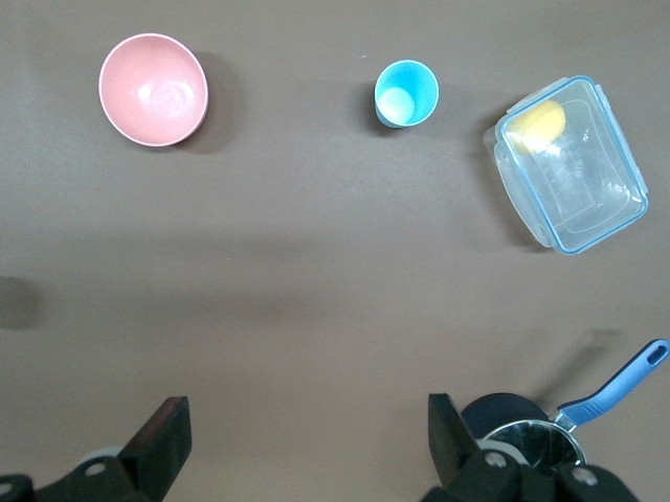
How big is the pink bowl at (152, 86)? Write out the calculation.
Physical size ≈ 13.4 cm
Opposite edges: (116, 127), (191, 53)
Size in the image = √((191 − 116)² + (127 − 53)²) = 105 px
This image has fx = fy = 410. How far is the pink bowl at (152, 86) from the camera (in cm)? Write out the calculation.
Depth = focal length × physical size / size in the image = 410 × 13.4 / 105 = 52.3 cm
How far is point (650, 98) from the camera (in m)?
0.56
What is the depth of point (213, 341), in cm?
60.4
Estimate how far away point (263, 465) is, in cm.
63.6
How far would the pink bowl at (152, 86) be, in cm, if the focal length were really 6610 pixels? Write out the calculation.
Depth = focal length × physical size / size in the image = 6610 × 13.4 / 105 = 843.6 cm
